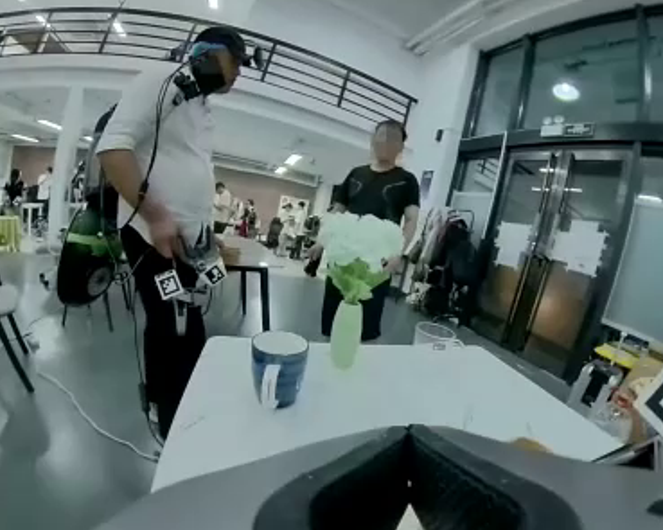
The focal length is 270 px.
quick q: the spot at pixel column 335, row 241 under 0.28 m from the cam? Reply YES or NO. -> NO
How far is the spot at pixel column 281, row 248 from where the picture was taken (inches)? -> 179.0 in
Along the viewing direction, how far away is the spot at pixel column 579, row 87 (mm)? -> 2012 mm
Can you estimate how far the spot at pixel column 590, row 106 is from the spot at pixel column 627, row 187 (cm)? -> 110.9 cm
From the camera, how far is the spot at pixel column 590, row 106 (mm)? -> 1901 mm
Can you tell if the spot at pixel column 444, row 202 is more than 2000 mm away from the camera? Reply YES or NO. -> YES
